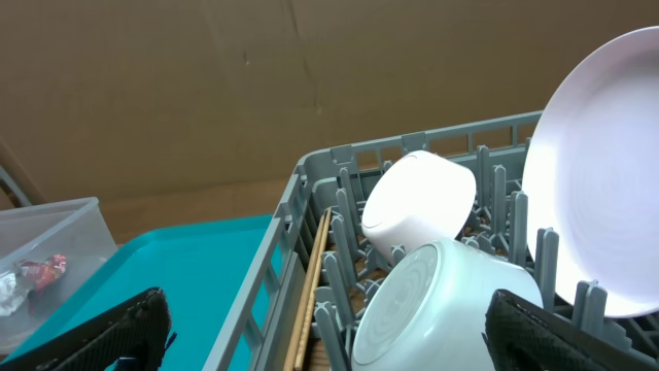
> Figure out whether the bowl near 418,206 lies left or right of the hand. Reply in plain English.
From the hand's current position, the bowl near 418,206 is to the right.
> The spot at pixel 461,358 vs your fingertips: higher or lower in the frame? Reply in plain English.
The spot at pixel 461,358 is lower in the frame.
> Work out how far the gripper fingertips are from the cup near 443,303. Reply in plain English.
The cup near 443,303 sits 9.8 centimeters from the gripper's fingertips.
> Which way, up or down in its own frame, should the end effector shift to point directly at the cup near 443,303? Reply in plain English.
For pointing at the cup near 443,303, the required vertical shift in the tool frame is down.
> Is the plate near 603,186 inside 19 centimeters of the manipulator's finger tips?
No.
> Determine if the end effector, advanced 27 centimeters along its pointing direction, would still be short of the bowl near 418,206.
No.
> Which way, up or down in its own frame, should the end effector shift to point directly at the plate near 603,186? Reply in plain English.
For pointing at the plate near 603,186, the required vertical shift in gripper coordinates is down.
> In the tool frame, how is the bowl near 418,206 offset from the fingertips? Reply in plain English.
Using the gripper's own axes, the move from the fingertips to the bowl near 418,206 is 7.6 centimeters to the right, 6.3 centimeters down and 17.7 centimeters forward.
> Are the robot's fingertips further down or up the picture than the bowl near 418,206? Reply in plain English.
The robot's fingertips are further down in the picture.
